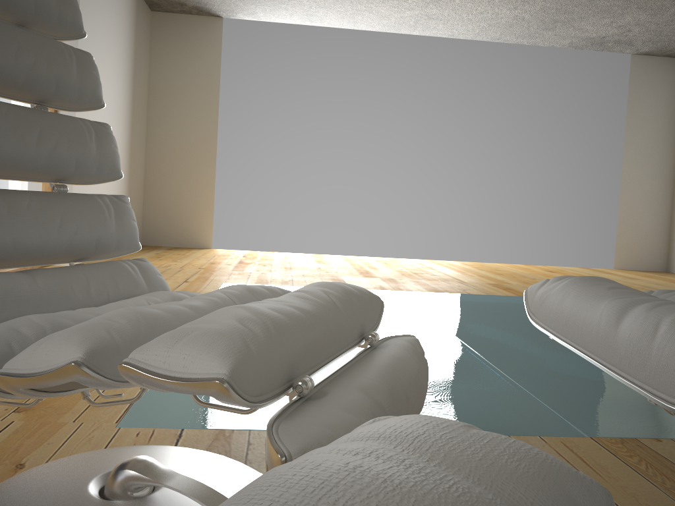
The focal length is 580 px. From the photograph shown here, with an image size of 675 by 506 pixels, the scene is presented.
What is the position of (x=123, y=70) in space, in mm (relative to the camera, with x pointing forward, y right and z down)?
(5179, -1896, -1466)

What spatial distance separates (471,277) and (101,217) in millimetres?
4191

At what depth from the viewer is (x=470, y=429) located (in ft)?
0.82

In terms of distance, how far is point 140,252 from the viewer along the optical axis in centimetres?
539

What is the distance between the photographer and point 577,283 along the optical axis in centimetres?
85

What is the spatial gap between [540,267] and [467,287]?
2.55m

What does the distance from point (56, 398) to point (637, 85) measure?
6.94 metres

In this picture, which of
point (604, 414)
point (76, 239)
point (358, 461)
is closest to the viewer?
point (358, 461)

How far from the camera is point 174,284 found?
3.53 meters

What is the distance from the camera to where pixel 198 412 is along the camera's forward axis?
1428 millimetres

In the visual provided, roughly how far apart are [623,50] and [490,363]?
572 cm

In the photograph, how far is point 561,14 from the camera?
5484mm

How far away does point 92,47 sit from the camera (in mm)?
4333

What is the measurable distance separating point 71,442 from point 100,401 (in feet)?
0.83

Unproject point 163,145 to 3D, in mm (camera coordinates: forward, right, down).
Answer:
(6169, -1841, -953)

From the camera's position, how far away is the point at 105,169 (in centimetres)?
118

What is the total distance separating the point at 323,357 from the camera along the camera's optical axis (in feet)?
2.52

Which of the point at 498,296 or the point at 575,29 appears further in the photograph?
the point at 575,29

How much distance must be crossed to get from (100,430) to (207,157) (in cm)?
517

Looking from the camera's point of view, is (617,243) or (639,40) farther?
(617,243)

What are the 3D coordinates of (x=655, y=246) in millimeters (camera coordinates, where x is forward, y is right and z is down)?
(6758, 3678, 130)

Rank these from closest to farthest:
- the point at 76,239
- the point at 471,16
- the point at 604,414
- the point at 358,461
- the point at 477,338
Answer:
the point at 358,461, the point at 76,239, the point at 604,414, the point at 477,338, the point at 471,16

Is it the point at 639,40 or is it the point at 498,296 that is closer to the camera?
the point at 498,296
